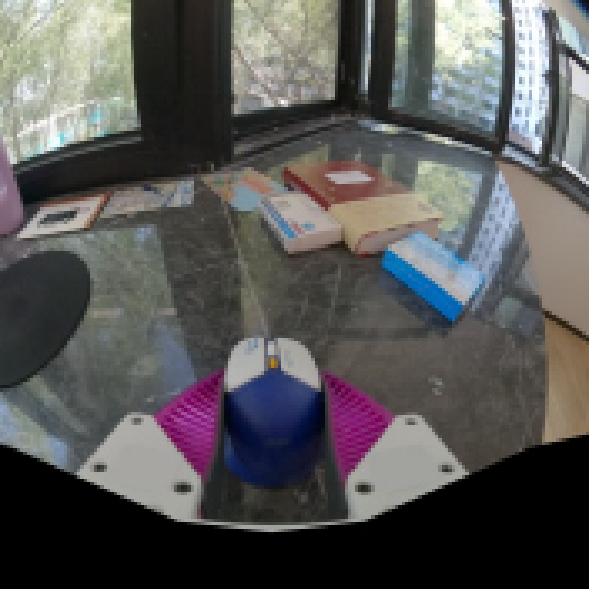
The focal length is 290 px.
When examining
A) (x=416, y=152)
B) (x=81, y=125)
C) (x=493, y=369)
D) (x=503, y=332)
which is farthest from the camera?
(x=416, y=152)

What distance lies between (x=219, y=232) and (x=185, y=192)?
0.454 feet

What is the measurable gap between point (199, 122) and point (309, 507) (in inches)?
20.05

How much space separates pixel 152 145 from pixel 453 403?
532 mm

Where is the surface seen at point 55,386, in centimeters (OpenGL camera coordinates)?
(-19.4, -8.4, -17.1)

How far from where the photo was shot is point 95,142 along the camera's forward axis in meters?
0.381

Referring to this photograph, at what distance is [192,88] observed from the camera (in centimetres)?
35.1

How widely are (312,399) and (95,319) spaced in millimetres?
219

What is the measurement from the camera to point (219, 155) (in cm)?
46.0

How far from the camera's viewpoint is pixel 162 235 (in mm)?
330

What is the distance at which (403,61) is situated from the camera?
0.730 m

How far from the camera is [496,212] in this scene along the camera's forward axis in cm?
47.6

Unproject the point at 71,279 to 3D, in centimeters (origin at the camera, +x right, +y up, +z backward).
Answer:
(-24.8, 1.1, -25.8)

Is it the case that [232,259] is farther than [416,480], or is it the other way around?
[232,259]

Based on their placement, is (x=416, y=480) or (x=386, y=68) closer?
(x=416, y=480)

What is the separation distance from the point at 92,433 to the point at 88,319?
118 millimetres

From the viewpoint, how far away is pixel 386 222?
0.323m

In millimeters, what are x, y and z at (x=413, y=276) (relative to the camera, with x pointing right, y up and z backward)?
(122, 17, -282)

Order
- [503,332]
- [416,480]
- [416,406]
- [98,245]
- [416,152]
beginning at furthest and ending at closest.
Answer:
[416,152], [98,245], [503,332], [416,406], [416,480]

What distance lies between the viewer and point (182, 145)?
1.368ft

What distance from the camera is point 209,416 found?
0.104 meters

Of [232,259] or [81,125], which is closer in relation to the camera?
[232,259]

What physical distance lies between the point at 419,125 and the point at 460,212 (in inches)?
26.47
